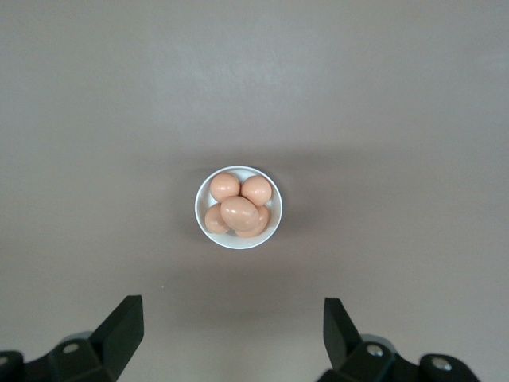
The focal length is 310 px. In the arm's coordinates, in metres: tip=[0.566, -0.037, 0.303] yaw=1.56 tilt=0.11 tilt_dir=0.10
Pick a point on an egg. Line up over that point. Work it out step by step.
Egg: pixel (239, 212)
Going straight down, the gripper lands at: (243, 193)
Gap right in the picture ≈ -0.005 m
Gap up in the picture ≈ -0.018 m
Picture right, in the arm's axes = (cos(yaw), sin(yaw)) = (cos(1.56), sin(1.56)) = (0.011, 1.000)
Picture up, in the arm's axes = (-sin(yaw), cos(yaw)) = (-1.000, 0.011)
Move = gap right × picture right + gap up × picture up = -0.005 × (0.011, 1.000) + (-0.018) × (-1.000, 0.011) = (0.018, -0.005) m
Goal = tip + move = (0.566, -0.037) + (0.018, -0.005) = (0.584, -0.042) m
Length of the move = √(0.018² + (-0.005)²) = 0.019 m
Already lined up (within 0.02 m)? 0.019 < 0.02, so yes
